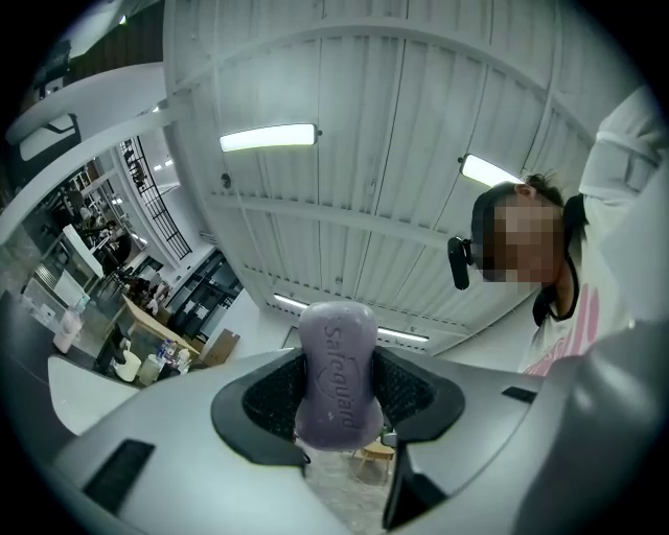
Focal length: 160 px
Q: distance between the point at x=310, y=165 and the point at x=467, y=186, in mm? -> 1671
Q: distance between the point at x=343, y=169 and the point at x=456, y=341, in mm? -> 4239
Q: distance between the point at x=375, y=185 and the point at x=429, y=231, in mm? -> 808
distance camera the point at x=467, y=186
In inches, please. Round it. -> 48
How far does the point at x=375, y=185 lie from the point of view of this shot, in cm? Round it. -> 154
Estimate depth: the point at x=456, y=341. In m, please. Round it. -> 3.09
